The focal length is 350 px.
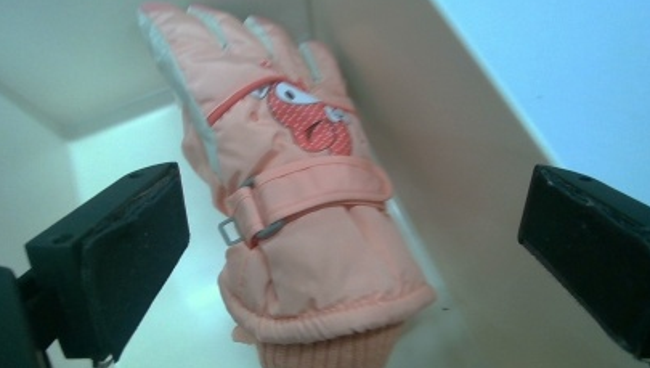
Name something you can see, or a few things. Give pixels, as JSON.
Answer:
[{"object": "peach-pink padded ski glove", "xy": [304, 201]}]

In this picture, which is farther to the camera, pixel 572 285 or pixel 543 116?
pixel 543 116

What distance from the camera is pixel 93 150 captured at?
0.27 metres

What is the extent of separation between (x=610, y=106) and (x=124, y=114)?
38.5 cm

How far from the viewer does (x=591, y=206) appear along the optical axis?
7.1 cm

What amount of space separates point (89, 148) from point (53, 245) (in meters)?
0.26

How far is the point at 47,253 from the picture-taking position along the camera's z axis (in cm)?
5.7

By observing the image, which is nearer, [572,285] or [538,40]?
[572,285]

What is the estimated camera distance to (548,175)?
0.08 meters

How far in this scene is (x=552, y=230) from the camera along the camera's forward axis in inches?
3.22

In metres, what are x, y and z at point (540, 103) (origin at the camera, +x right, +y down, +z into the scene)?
(0.167, -0.062, 0.266)

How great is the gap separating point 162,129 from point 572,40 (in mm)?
346

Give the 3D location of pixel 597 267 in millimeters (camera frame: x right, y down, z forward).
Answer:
(57, 17, 71)

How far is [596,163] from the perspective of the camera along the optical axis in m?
0.25

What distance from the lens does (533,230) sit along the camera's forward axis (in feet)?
0.29

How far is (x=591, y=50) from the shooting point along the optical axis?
11.11 inches

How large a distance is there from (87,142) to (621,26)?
45.2cm
